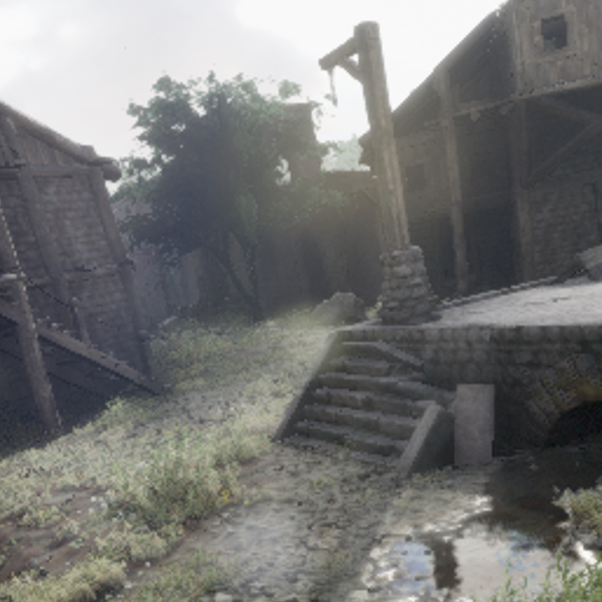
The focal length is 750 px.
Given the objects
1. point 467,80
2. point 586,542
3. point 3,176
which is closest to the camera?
point 586,542

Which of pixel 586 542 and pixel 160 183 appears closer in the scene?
pixel 586 542

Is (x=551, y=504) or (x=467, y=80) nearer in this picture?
(x=551, y=504)

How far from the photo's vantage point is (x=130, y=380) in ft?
64.8

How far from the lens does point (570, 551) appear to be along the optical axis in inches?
251

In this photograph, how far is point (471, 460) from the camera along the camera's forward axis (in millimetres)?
9482

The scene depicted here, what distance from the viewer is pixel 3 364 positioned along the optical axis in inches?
755

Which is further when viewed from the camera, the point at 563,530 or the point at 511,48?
the point at 511,48

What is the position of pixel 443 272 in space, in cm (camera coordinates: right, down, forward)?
(601, -92, 3240)

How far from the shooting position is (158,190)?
33.7 metres

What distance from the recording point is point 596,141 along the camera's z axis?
2646cm

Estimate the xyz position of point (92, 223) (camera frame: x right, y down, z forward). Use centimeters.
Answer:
(-606, -206, 2237)

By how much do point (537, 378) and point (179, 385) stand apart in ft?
43.8

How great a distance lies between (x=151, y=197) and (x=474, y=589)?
29501 mm

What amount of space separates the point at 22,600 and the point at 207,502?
297 centimetres

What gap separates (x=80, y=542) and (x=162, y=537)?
126cm

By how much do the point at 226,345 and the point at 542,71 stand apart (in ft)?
42.3

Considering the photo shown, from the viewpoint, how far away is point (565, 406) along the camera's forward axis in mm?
8965

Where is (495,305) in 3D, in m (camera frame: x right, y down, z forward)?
(3.43, 0.19, 13.49)

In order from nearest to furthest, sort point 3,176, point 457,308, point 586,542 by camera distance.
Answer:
point 586,542
point 457,308
point 3,176

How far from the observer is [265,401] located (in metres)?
16.7

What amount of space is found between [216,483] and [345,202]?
90.2 feet

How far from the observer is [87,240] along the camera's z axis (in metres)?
22.1
